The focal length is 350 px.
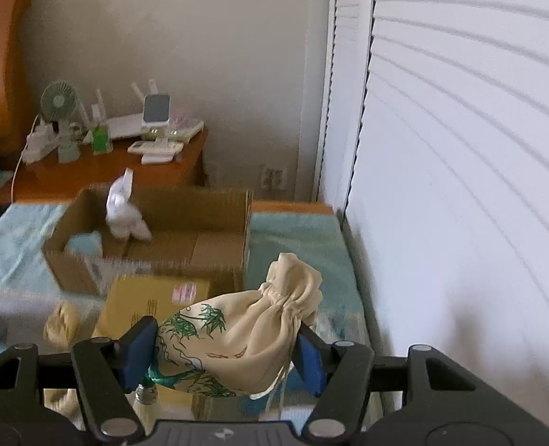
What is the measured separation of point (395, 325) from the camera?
32.3cm

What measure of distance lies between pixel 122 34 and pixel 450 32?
0.918 m

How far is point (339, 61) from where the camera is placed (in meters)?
0.765

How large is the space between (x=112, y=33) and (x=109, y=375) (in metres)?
1.038

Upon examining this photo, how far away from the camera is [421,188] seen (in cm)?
29.2

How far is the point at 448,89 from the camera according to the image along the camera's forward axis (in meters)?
0.233

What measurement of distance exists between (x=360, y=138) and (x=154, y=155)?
1.652 feet

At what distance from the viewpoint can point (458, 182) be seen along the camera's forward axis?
228mm

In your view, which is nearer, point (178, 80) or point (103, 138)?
point (103, 138)

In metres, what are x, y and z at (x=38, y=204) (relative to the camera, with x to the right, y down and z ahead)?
(-0.409, -0.039, 0.516)

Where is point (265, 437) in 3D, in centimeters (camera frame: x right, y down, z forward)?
(-0.1, 3.7, 5.3)

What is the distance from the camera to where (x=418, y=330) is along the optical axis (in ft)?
0.894

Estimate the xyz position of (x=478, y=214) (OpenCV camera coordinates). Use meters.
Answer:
(0.133, -0.008, 0.200)

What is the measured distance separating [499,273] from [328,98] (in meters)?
0.805

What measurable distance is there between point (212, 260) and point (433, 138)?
0.283m

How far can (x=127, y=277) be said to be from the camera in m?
0.313

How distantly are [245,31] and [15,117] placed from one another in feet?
2.243

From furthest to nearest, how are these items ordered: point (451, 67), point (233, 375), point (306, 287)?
point (451, 67) > point (306, 287) > point (233, 375)

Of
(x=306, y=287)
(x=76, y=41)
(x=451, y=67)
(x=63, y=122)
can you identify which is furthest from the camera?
(x=76, y=41)

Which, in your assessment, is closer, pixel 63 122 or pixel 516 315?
pixel 516 315

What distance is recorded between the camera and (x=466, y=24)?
7.50 inches

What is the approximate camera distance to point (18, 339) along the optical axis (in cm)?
29.6

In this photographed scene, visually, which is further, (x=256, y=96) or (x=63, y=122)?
(x=256, y=96)
